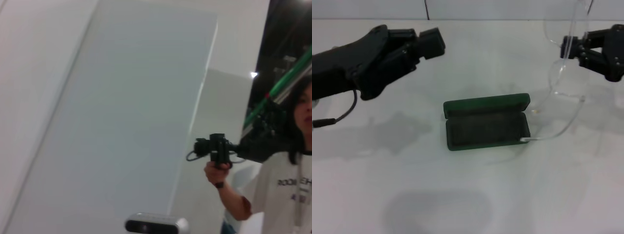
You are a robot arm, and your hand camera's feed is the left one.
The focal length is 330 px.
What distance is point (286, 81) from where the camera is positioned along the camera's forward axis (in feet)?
14.781

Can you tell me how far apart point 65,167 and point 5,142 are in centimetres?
20.3

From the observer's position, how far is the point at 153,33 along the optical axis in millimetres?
1020

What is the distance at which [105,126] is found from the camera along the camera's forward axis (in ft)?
3.046

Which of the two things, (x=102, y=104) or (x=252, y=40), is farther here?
(x=252, y=40)

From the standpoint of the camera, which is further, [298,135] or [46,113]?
[298,135]

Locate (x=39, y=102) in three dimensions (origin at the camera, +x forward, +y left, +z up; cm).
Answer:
(84.2, 30.2, 3.8)

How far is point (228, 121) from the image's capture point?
2017 mm

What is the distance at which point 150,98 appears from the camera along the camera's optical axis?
0.956 metres

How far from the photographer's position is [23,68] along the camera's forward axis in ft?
2.370

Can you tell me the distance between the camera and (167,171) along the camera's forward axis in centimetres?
89.5

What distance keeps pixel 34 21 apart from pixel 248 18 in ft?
6.058

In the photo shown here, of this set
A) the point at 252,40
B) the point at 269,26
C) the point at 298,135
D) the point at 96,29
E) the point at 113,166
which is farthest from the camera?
the point at 269,26

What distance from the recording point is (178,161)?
90.4cm

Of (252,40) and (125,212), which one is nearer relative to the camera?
(125,212)

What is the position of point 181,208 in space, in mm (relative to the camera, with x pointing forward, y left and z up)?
(1852, -144, -516)

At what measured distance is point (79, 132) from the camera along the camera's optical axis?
0.921 meters

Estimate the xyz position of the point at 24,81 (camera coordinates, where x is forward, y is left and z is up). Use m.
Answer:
(0.742, 0.299, 0.081)

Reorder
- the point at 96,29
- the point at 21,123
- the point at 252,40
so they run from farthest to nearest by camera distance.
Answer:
the point at 252,40
the point at 96,29
the point at 21,123

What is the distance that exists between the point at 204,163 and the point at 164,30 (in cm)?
109.4

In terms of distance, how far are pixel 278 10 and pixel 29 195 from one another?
426.8 centimetres

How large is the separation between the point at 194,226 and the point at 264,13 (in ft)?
4.911

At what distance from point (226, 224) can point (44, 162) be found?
1391mm
